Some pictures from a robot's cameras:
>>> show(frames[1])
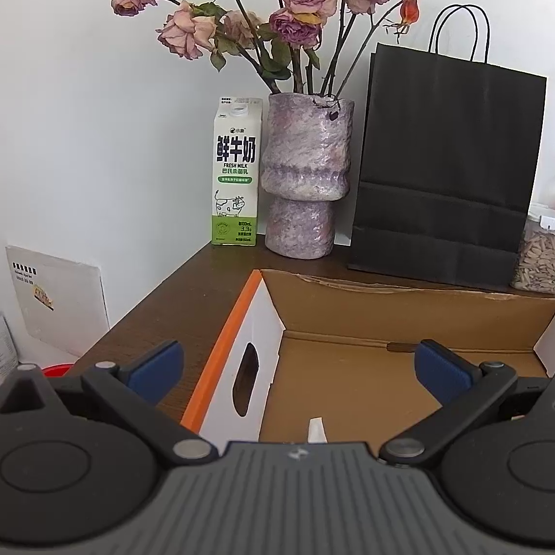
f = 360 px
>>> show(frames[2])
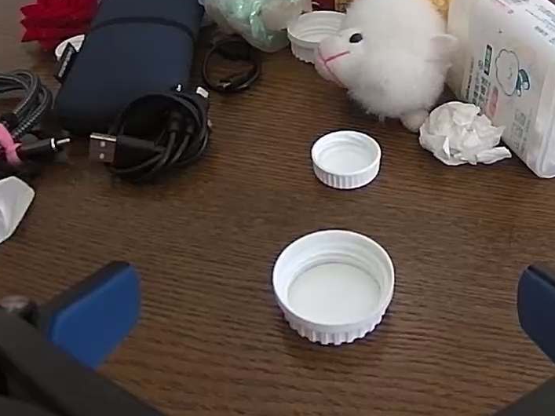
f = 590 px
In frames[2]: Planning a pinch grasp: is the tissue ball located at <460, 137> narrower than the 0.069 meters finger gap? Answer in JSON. {"value": true}
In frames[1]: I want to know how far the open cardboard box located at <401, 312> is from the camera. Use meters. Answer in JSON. {"value_m": 0.339}
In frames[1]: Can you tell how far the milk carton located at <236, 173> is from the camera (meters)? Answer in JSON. {"value_m": 0.541}
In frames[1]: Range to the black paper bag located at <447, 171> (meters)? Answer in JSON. {"value_m": 0.470}
